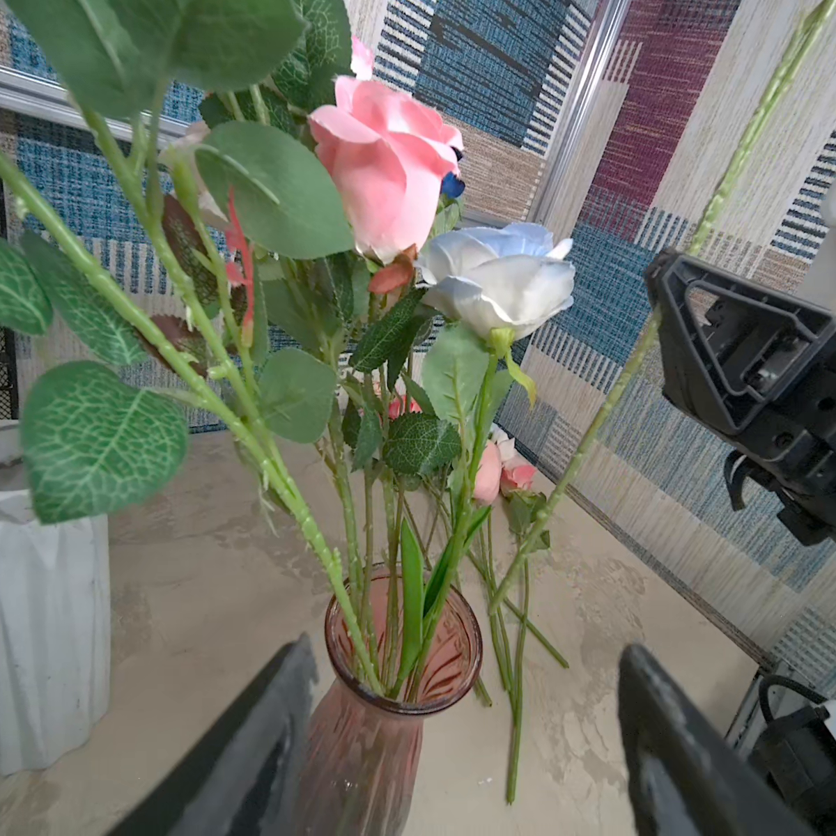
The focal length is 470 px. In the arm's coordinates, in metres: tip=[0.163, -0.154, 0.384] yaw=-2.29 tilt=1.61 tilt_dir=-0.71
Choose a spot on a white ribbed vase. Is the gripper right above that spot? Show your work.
White ribbed vase: at (19, 600)
Spot straight below the gripper: below the image
Error right in the image ≈ -0.202 m
Error up in the image ≈ 0.142 m
Image right, in the arm's axes = (cos(yaw), sin(yaw)) = (cos(-2.29), sin(-2.29)) = (-0.659, -0.752)
Image up, in the arm's axes = (-sin(yaw), cos(yaw)) = (0.752, -0.659)
Move = error right * image right + error up * image up = -0.202 * (-0.659, -0.752) + 0.142 * (0.752, -0.659) = (0.240, 0.058) m
Target = tip + move = (0.163, -0.154) + (0.240, 0.058) = (0.403, -0.096) m
Length of the move = sqrt(0.240^2 + 0.058^2) = 0.247 m
Lined up (within 0.02 m)? 0.247 >= 0.02, so no
